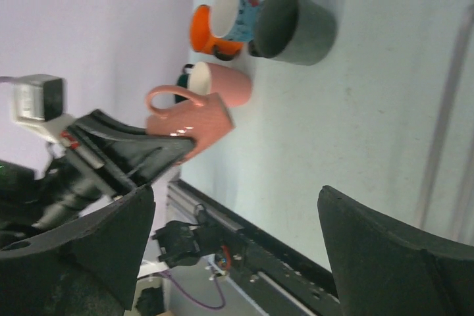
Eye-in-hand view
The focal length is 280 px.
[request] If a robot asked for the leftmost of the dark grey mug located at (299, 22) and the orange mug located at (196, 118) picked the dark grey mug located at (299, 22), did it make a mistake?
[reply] yes
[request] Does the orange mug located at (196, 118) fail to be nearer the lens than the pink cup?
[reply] no
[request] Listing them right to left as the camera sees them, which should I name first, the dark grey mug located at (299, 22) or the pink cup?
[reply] the dark grey mug
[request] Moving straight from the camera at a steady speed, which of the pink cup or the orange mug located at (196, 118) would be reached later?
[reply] the pink cup
